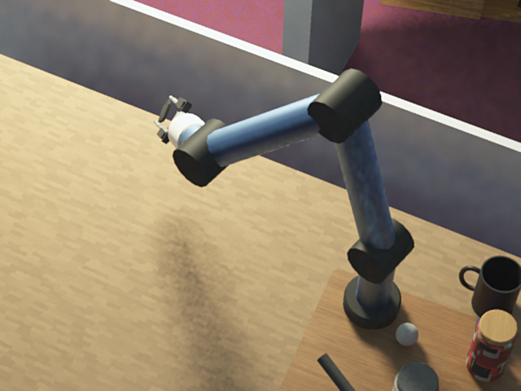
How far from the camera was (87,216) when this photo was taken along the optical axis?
8.079 feet

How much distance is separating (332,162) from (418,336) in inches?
22.24

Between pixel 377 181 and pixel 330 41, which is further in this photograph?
pixel 330 41

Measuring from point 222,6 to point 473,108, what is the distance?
0.837m

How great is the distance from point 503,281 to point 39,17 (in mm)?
1218

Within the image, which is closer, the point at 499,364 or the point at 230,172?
the point at 499,364

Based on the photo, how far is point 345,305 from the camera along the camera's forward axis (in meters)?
2.316

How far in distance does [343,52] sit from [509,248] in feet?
3.513

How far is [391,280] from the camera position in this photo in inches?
88.30

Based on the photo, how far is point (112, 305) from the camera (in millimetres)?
2343

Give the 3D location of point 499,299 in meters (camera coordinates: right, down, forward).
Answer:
(0.443, 0.193, 2.263)

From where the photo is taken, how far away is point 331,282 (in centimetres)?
237.9

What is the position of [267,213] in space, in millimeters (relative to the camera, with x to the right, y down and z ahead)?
(14, 37, 2472)

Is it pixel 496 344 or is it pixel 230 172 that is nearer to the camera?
pixel 496 344

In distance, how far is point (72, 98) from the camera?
2641 mm

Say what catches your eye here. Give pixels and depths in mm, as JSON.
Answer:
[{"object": "ball", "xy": [407, 334], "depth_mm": 2268}]

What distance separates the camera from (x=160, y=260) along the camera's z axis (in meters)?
2.404

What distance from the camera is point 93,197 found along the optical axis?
2.490m
